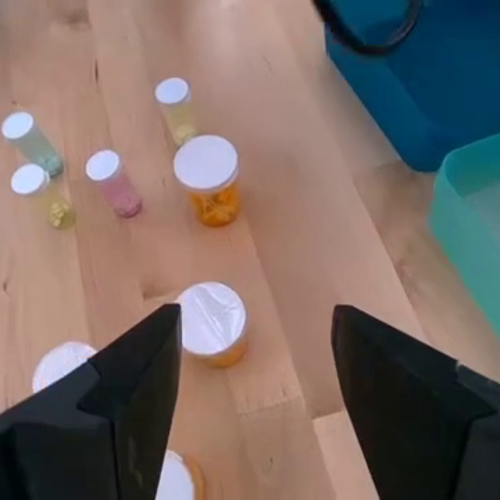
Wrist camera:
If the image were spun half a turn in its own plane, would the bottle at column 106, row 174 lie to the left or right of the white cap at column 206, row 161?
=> right
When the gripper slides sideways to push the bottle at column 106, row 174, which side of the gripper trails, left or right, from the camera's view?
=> right
